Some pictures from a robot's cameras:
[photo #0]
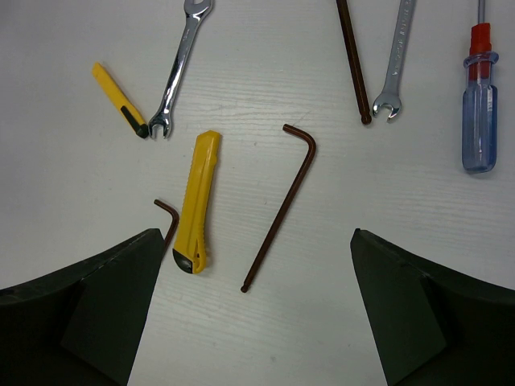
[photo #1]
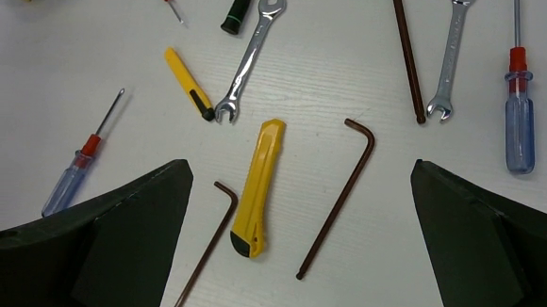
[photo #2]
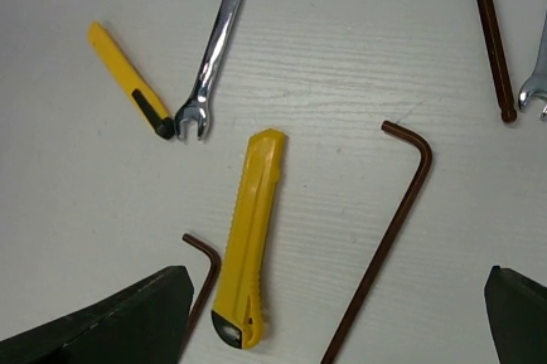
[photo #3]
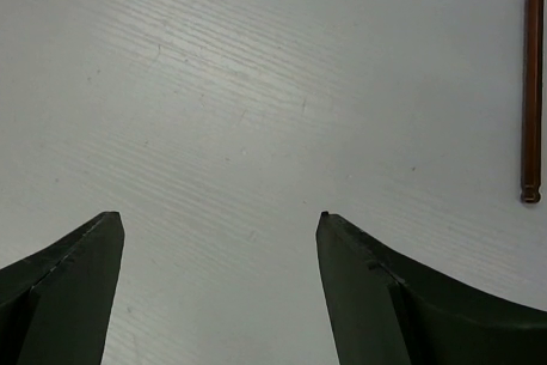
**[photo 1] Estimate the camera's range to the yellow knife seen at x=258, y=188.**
Its depth is about 33.6 cm.

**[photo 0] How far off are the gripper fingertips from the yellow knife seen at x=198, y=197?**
13.9 cm in a straight line.

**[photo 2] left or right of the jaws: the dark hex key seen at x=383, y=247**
Should be right.

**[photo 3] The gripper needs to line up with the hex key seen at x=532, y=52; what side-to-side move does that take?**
16.9 cm right, more or less.

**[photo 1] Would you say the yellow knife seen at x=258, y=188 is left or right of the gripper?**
I'd say left.

